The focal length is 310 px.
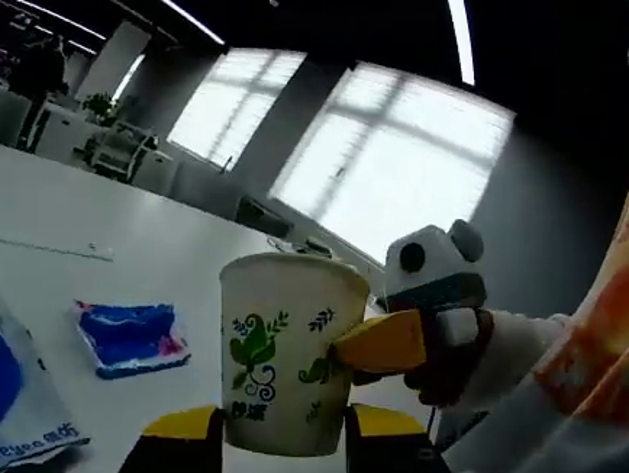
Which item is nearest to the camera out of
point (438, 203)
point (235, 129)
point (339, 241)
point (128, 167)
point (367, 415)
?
point (367, 415)

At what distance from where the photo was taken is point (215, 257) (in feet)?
2.549

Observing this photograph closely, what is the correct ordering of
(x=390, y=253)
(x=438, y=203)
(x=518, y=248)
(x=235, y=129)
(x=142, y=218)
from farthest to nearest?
1. (x=235, y=129)
2. (x=438, y=203)
3. (x=518, y=248)
4. (x=142, y=218)
5. (x=390, y=253)

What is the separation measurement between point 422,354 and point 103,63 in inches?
241.12

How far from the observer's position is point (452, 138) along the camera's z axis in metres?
2.334

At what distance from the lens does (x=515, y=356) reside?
0.193 meters

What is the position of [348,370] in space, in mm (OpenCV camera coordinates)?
(15, 55, 118)

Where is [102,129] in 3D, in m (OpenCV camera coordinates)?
(-2.104, -1.172, 2.445)

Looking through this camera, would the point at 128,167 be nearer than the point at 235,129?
Yes

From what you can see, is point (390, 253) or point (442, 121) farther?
point (442, 121)

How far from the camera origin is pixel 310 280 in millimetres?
109

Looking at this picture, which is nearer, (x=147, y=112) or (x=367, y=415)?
(x=367, y=415)

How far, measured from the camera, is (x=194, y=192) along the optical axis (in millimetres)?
1512

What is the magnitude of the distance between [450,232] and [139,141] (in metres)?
3.421

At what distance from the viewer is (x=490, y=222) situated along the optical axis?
2069mm

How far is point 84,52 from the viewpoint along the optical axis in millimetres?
3611

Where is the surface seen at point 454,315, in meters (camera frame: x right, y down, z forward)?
(0.075, 0.039, 0.147)

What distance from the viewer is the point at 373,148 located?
8.701 feet

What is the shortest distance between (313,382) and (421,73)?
3146mm

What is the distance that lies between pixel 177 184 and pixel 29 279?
128.0 cm

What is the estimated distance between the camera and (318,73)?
3.076 m

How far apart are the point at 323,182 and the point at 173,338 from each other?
256.8cm

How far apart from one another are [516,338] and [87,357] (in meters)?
0.386
